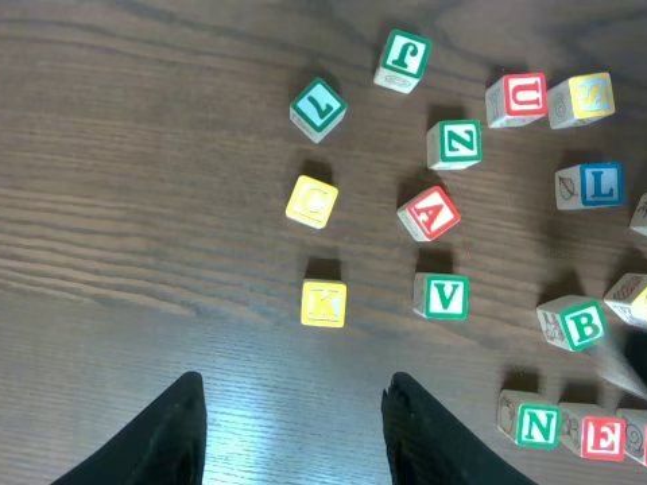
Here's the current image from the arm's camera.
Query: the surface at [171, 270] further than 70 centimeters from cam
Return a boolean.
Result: false
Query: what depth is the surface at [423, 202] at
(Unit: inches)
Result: approx. 12.3 inches
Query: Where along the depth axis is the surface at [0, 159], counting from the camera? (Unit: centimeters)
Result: approx. 31.9 centimeters
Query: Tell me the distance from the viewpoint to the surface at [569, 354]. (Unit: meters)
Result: approx. 0.351 meters
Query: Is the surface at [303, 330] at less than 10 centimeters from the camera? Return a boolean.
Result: false
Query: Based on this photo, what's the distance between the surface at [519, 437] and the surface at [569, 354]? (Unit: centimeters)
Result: approx. 8.0 centimeters
